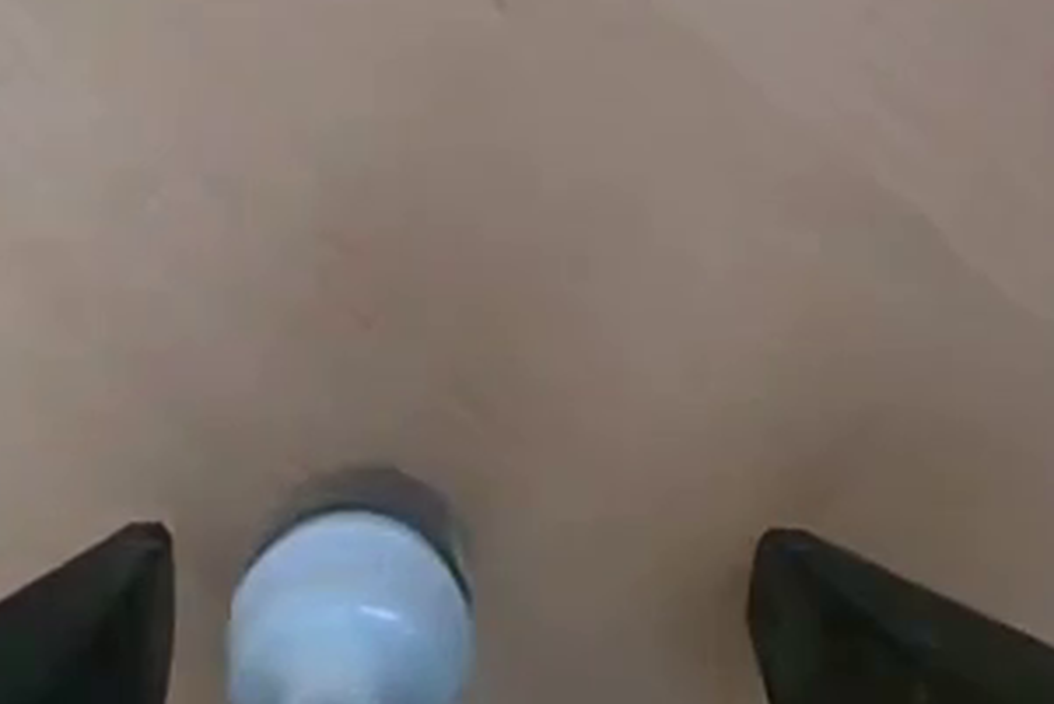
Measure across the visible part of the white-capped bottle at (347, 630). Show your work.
Physical size ≈ 1.8 cm
Edge pixels: (229, 630), (470, 630)
Size in the image = 470 − 229 = 241 px
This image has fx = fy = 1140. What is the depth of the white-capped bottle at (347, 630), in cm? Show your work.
Depth = focal length × physical size ÷ size in the image = 1140 × 1.8 ÷ 241 = 8.5 cm
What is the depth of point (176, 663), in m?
0.116
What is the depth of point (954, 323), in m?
0.110
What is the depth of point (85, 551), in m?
0.106
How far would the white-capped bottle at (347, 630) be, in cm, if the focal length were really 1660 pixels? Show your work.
Depth = focal length × physical size ÷ size in the image = 1660 × 1.8 ÷ 241 = 12.4 cm
